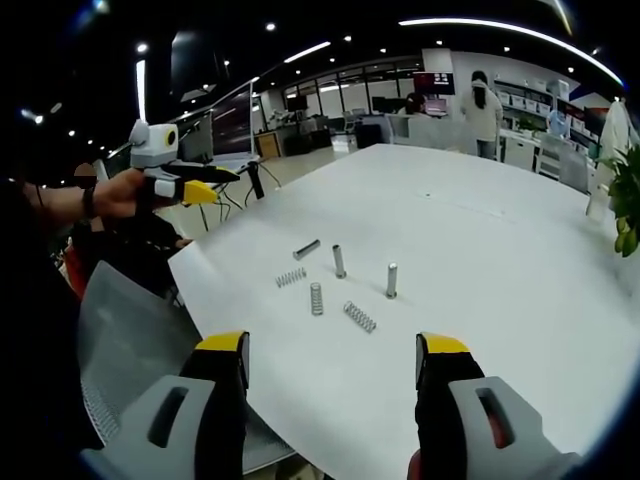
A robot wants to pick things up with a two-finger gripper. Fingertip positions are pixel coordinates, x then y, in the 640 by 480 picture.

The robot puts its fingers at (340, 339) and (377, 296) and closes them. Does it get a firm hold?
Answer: No

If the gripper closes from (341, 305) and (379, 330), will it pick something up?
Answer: Yes

